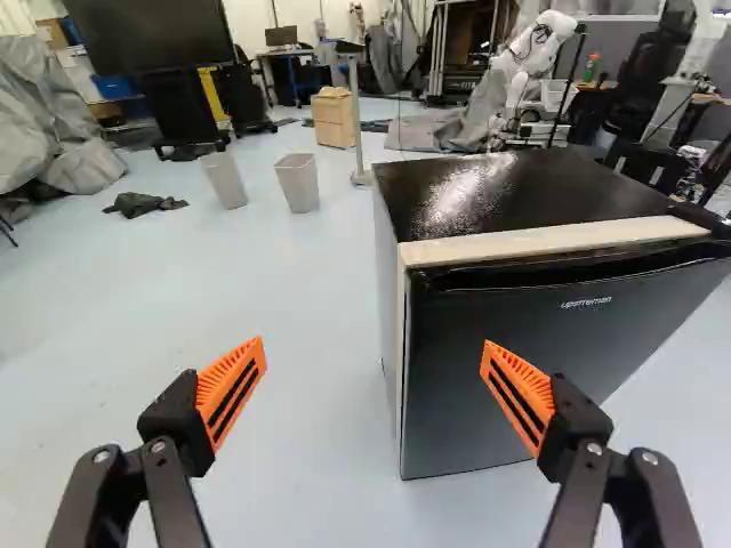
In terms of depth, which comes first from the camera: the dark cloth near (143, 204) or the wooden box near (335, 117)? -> dark cloth
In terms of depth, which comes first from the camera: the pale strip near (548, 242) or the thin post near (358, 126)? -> pale strip
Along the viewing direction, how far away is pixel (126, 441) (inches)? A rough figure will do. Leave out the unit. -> 36
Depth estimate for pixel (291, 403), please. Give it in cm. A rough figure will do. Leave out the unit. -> 100
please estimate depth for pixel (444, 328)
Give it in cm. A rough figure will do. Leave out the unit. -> 37
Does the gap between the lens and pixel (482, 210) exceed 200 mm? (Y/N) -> Y
